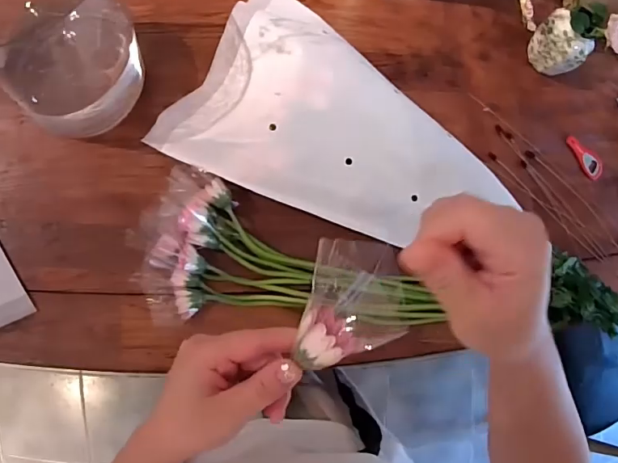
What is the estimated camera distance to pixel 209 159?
59.0 cm

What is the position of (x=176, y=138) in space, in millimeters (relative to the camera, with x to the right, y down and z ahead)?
(-162, -113, 590)

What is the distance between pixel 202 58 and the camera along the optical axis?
2.193ft

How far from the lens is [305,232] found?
663 mm

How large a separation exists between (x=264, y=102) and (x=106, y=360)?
415mm

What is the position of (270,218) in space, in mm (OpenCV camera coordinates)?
(-51, -17, 670)

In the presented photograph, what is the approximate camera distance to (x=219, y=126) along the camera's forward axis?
1.910 ft

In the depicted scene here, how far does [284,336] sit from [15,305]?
1.585 ft

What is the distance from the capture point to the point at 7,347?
2.014 ft

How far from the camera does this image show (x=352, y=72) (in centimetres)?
59.6

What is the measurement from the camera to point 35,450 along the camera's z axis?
4.270 feet

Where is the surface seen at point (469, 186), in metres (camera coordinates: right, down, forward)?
(0.213, -0.056, 0.635)

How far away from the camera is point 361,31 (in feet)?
2.37

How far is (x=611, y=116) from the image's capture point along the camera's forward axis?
759mm
